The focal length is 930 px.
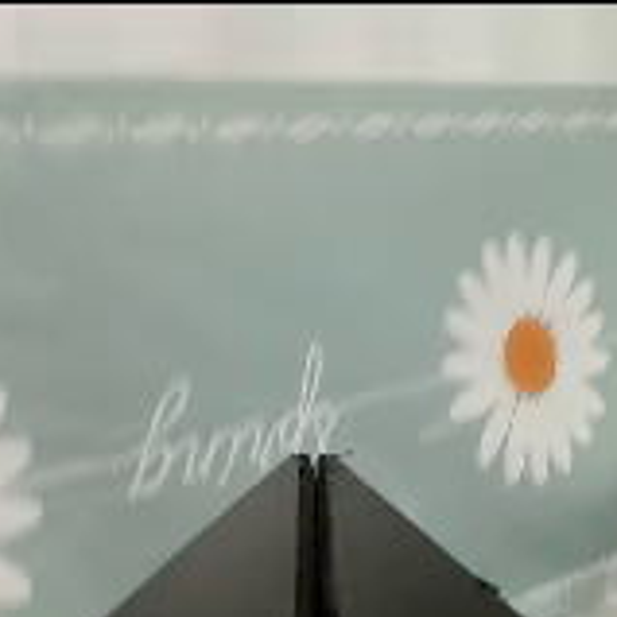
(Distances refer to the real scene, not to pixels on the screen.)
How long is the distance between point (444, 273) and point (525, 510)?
129 mm

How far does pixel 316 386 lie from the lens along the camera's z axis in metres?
0.396

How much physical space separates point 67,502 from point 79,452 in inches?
0.72

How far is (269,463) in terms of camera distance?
0.381 metres

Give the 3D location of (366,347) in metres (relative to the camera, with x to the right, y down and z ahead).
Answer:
(0.026, 0.017, 0.412)

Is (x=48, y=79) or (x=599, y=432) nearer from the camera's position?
(x=48, y=79)

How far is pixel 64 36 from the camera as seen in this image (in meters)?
0.338

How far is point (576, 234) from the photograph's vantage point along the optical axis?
49.3cm

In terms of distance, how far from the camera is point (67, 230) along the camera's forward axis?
0.337 metres

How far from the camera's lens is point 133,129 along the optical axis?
353 mm

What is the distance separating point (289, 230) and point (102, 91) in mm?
94

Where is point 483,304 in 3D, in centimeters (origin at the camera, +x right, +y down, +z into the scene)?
(8.5, -0.2, 45.3)

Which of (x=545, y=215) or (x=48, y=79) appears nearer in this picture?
(x=48, y=79)

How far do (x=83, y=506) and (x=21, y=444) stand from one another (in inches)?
1.29

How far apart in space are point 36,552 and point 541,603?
0.263 m

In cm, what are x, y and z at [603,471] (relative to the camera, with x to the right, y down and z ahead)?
(15.9, 8.8, 49.8)

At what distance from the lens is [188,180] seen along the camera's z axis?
0.365m

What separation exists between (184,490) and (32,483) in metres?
0.059

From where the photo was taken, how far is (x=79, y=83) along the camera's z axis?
1.120 ft

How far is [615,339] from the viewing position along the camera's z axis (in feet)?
1.668
